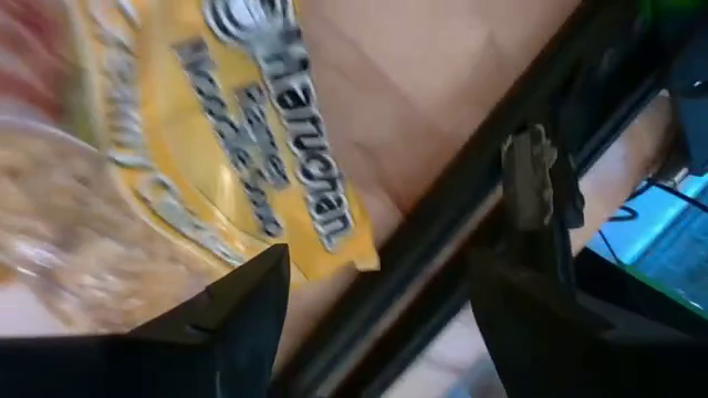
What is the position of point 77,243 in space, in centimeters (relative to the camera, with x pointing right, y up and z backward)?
(-8.0, -1.3, -10.3)

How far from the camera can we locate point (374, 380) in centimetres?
23.3

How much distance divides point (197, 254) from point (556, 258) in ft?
0.43

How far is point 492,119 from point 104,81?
16.6cm

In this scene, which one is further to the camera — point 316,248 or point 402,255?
point 402,255

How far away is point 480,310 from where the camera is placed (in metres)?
0.10

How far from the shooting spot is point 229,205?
11.7cm

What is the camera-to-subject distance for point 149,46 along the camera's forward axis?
0.09 metres

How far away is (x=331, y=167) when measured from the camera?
0.13 metres

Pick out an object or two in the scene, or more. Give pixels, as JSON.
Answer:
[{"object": "dark frame rail", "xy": [465, 254]}]

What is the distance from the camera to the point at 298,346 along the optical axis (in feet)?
0.71

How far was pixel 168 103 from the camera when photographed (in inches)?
3.86

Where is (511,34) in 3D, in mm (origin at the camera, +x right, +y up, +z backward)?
(75, 78, -170)

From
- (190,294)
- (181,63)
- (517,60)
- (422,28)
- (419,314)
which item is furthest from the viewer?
(419,314)

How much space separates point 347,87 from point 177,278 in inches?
3.83

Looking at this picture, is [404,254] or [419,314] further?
[419,314]

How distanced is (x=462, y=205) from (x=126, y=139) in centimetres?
15.0

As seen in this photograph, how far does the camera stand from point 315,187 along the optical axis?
0.424 ft
